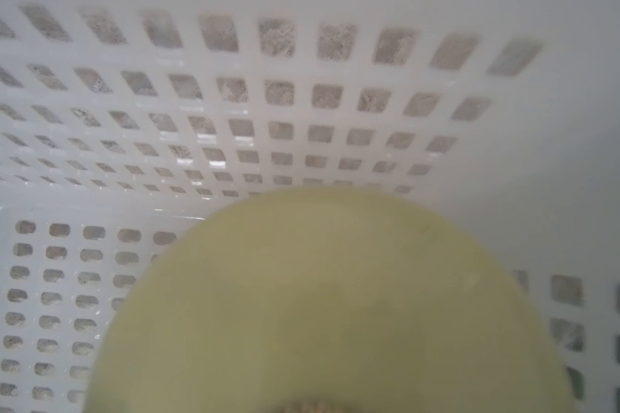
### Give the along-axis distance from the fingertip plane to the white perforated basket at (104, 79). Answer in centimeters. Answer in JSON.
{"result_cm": 0.6}

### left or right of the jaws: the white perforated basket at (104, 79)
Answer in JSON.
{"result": "left"}

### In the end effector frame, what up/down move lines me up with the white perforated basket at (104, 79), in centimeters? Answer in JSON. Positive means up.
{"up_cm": 8.2}

